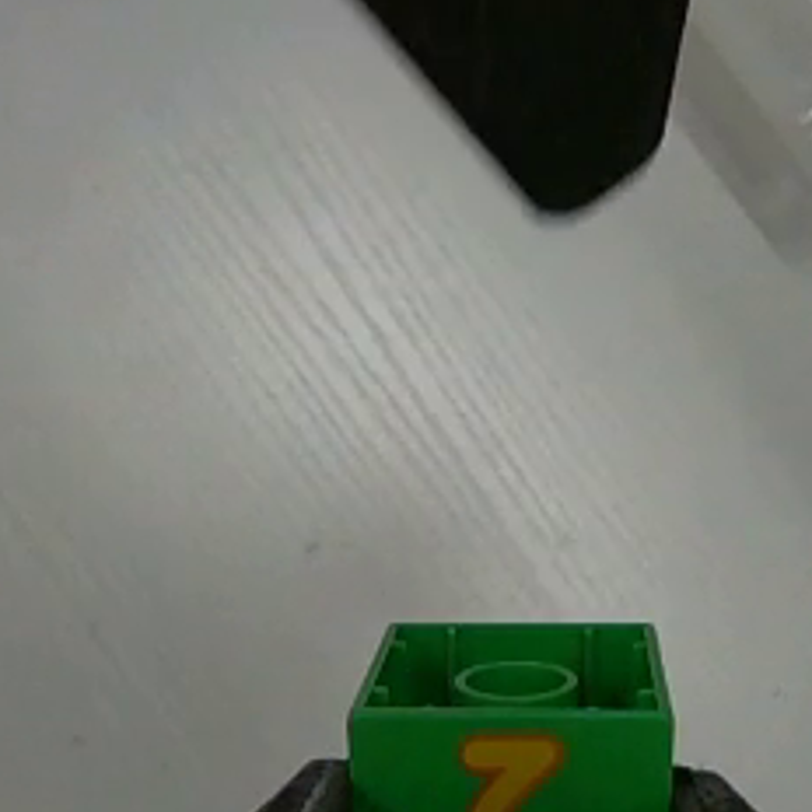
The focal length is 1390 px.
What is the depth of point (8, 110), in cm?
34.3
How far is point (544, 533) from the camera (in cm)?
33.3
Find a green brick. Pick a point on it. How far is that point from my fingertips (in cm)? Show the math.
Where the fingertips would meet: at (509, 797), depth ≈ 14.9 cm
Green brick: at (463, 712), depth ≈ 13.3 cm
Ahead = object depth − fingertip depth = 13.3 − 14.9 = -1.6 cm
Right of the fingertips ≈ -0.4 cm
Down from the fingertips ≈ -1.0 cm
Total distance = √(ahead² + right² + down²) = √((-1.6)² + (-0.4)² + (-1.0)²) = 1.9 cm
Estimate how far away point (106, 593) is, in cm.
31.5
